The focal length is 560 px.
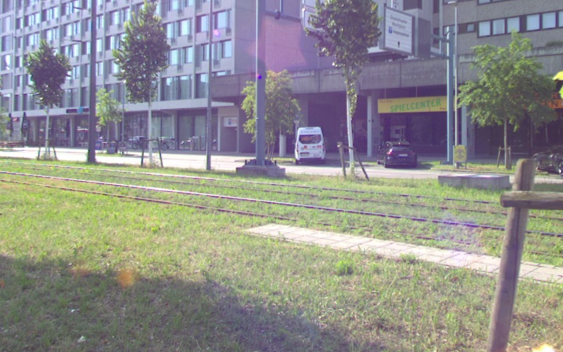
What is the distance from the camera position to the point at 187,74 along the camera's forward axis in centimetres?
5514

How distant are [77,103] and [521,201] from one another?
6772 centimetres

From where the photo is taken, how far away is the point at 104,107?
53206 mm

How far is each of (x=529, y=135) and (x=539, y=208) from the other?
30.7m

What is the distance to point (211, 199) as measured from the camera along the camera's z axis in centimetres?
1244

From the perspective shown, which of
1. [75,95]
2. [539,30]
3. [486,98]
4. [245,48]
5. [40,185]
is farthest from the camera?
[75,95]

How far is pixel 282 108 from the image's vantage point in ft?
124

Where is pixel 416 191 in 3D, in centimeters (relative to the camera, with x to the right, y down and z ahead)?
(342, 36, 1398)

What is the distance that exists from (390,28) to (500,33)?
2821 cm

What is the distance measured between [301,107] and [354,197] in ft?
110

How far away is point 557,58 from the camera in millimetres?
30222

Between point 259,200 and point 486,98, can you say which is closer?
point 259,200

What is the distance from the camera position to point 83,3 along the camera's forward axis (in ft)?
228

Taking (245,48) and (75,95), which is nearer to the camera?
(245,48)

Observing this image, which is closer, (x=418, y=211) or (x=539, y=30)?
(x=418, y=211)

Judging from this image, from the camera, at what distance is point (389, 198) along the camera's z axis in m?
12.2

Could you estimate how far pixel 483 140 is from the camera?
40.7 metres

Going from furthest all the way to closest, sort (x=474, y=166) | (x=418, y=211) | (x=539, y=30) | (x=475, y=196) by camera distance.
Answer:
(x=539, y=30)
(x=474, y=166)
(x=475, y=196)
(x=418, y=211)

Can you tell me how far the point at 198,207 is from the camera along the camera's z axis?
34.9 ft

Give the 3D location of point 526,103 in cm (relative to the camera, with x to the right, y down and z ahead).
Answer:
(1239, -353, 2740)

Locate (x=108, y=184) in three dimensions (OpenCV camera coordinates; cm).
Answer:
(-495, 22, 1621)

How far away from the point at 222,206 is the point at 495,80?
22749 mm

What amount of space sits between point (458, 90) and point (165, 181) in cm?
2359
